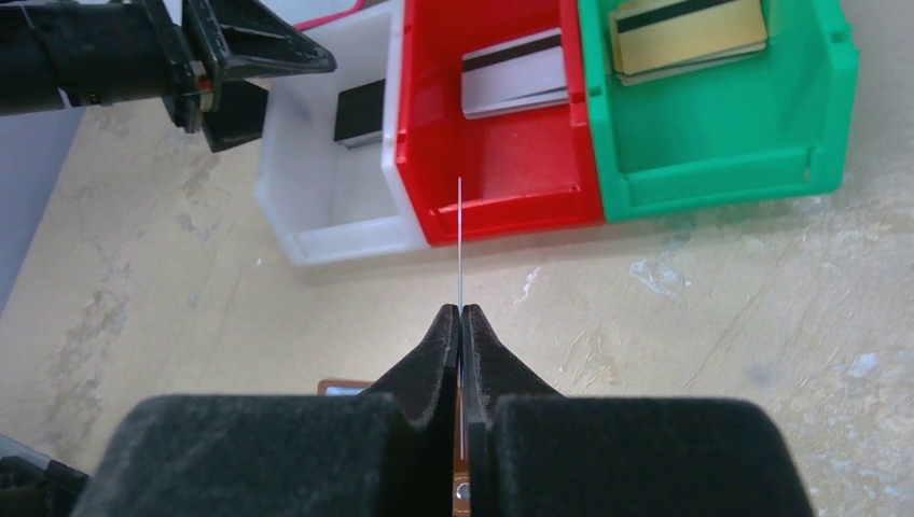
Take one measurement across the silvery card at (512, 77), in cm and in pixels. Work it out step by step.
Real size ≈ 5.6 cm
Edge pixels: (505, 42), (519, 111)
Size in pixels = √((519 - 505)² + (111 - 42)²) = 70 px
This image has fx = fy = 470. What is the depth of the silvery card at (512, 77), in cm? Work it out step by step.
Depth = focal length × real size / size in pixels = 470 × 5.6 / 70 = 37.6 cm
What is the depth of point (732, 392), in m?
0.262
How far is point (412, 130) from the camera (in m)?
0.297
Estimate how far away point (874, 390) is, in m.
0.238
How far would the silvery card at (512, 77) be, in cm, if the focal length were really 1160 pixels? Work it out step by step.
Depth = focal length × real size / size in pixels = 1160 × 5.6 / 70 = 92.8 cm
